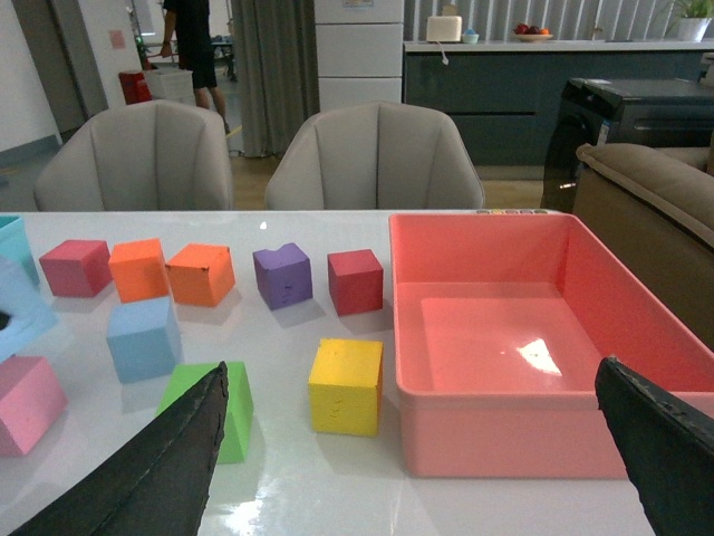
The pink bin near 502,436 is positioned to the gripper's right.
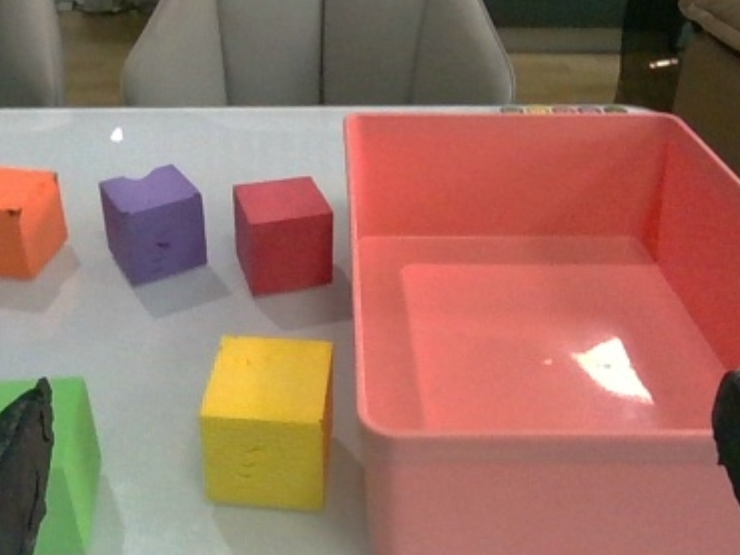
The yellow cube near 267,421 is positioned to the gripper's left.
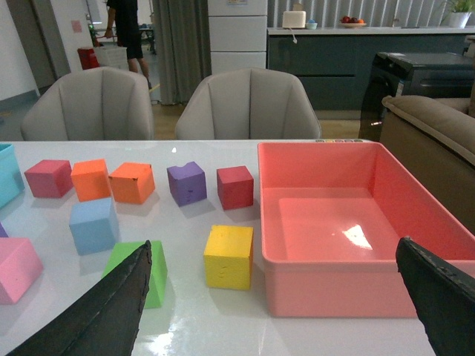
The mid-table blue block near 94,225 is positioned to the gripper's left.
